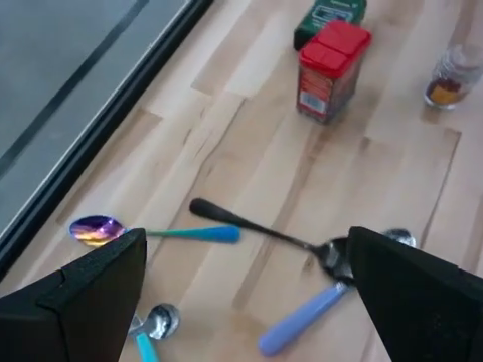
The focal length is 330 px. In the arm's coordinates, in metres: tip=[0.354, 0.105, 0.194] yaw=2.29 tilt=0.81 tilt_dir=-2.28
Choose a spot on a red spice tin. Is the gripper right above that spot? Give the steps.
Red spice tin: at (328, 68)
Going straight down, the gripper lands at: (267, 305)
Offset right in the picture ≈ 0.072 m
Offset up in the picture ≈ 0.196 m
Picture right, in the arm's axes = (cos(yaw), sin(yaw)) = (cos(2.29), sin(2.29)) = (-0.659, 0.752)
Picture up, in the arm's axes = (-sin(yaw), cos(yaw)) = (-0.752, -0.659)
Move = offset right × picture right + offset up × picture up = 0.072 × (-0.659, 0.752) + 0.196 × (-0.752, -0.659) = (-0.195, -0.075) m
Goal = tip + move = (0.354, 0.105) + (-0.195, -0.075) = (0.159, 0.030) m
Distance to move = √((-0.195)² + (-0.075)²) = 0.209 m
Lined up (within 0.02 m)? 0.209 ≥ 0.02, so no
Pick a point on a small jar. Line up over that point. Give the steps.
Small jar: at (454, 76)
Going straight down, the gripper lands at: (267, 305)
Offset right in the picture ≈ 0.198 m
Offset up in the picture ≈ 0.202 m
Picture right, in the arm's axes = (cos(yaw), sin(yaw)) = (cos(2.29), sin(2.29)) = (-0.659, 0.752)
Picture up, in the arm's axes = (-sin(yaw), cos(yaw)) = (-0.752, -0.659)
Move = offset right × picture right + offset up × picture up = 0.198 × (-0.659, 0.752) + 0.202 × (-0.752, -0.659) = (-0.282, 0.016) m
Goal = tip + move = (0.354, 0.105) + (-0.282, 0.016) = (0.072, 0.121) m
Distance to move = √((-0.282)² + 0.016²) = 0.282 m
Lined up to begin with (within 0.02 m)? 0.282 ≥ 0.02, so no
